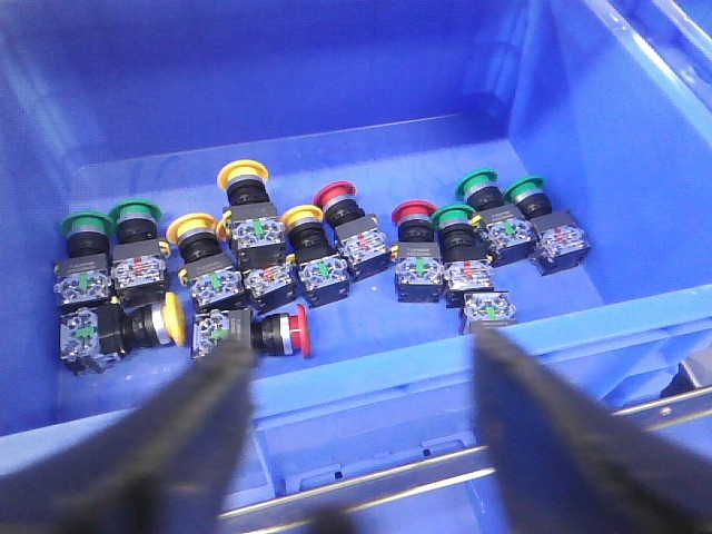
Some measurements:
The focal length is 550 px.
**Question:** Compare point (31, 473) with the tall yellow button at (243, 179): which one is closer to the camera?
**Answer:** Going with point (31, 473).

**Question:** Estimate depth: point (33, 316). No need to be exact.
**Answer:** Roughly 344 mm.

**Question:** Please report the distance between the lens and point (302, 275). No need to be exact.
**Answer:** That's 399 mm.

**Question:** Estimate depth: point (117, 377). No need to be exact.
**Answer:** Maybe 369 mm.

**Question:** Please compute the straight-line distance between point (117, 377) and the tall yellow button at (243, 179). No need to be exact.
**Answer:** Close to 160 mm.

**Question:** Checking: how far is point (436, 387) from my camera right now? No need to be exact.
**Answer:** It's about 244 mm away.

**Question:** Estimate the camera's range to point (88, 258). No need to be exact.
**Answer:** Approximately 387 mm.

**Question:** What's the distance between point (302, 275) and point (443, 137)? No need to be exact.
**Answer:** It comes to 216 mm.

